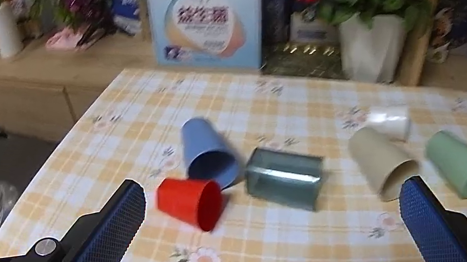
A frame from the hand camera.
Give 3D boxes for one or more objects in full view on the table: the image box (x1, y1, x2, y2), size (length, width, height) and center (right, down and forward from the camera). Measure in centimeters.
1. red cup: [157, 178, 223, 232], [7.4, 5.3, 6.3], [-5.7, 9.4, 37.7] cm
2. dark teal transparent cup: [245, 148, 324, 211], [9.1, 4.3, 6.4], [6.4, 7.0, 39.8] cm

